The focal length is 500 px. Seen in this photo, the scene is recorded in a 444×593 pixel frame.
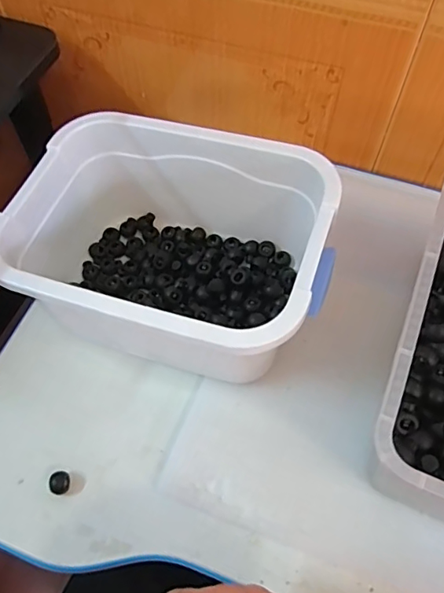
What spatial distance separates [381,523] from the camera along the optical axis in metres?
0.385

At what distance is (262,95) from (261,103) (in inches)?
0.45

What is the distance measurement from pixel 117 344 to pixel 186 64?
0.322 m

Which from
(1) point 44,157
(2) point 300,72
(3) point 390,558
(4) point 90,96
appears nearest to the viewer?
(3) point 390,558

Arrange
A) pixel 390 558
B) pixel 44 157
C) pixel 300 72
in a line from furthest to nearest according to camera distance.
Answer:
pixel 300 72, pixel 44 157, pixel 390 558

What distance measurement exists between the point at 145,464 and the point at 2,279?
0.187 metres

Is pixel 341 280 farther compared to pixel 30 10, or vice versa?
pixel 30 10

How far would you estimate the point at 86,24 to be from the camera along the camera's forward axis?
21.88 inches

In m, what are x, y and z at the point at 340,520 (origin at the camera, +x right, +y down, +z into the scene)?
(0.091, 0.173, 0.388)

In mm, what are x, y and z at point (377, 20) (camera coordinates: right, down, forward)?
(135, -240, 445)

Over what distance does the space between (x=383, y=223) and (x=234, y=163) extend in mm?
144

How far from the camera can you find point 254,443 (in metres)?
0.412

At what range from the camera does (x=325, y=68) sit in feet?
1.637

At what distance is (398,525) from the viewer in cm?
38.3

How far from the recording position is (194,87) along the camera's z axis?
0.585 meters

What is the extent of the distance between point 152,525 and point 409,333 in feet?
0.802

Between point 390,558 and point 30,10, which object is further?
point 30,10

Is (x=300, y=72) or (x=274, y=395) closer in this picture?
(x=274, y=395)

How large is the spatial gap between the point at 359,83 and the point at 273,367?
291 millimetres

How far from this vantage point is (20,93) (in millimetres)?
535

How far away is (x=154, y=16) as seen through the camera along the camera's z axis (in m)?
0.518

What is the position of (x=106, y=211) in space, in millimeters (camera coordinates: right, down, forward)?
(-121, -89, 522)

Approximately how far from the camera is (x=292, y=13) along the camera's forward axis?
0.469 meters
